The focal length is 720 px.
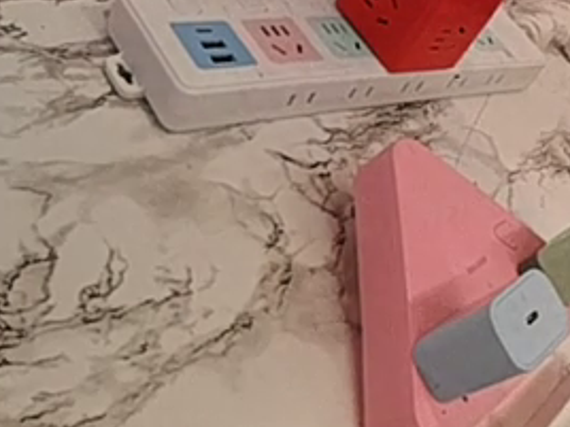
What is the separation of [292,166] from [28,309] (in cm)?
15.2

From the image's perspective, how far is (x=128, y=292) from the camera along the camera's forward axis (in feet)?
0.879

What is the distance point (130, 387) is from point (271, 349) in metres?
0.060

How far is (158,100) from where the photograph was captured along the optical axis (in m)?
0.322

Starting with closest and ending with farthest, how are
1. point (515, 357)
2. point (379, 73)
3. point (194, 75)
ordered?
point (515, 357)
point (194, 75)
point (379, 73)

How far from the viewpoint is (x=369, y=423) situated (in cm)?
26.8

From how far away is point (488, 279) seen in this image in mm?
301

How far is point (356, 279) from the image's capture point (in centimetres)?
32.1

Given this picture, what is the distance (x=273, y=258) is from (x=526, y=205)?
0.186 meters

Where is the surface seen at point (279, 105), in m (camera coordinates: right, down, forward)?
(-0.002, -0.053, 0.353)

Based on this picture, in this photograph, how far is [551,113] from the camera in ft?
1.653

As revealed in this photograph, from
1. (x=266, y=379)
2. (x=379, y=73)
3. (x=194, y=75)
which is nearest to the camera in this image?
(x=266, y=379)

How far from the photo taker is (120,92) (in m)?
0.331

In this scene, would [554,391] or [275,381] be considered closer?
[275,381]

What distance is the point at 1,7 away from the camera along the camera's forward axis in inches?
13.36

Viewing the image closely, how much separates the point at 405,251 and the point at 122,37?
6.72 inches

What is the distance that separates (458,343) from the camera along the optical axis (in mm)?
241

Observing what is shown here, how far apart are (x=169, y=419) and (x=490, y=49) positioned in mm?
326

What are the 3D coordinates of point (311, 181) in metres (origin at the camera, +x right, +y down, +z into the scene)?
(0.013, -0.015, 0.349)

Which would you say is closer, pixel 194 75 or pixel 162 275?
pixel 162 275

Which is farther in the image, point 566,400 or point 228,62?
point 228,62

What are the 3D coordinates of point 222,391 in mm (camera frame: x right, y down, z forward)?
(-22, 66, 259)

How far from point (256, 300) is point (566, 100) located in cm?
35.4
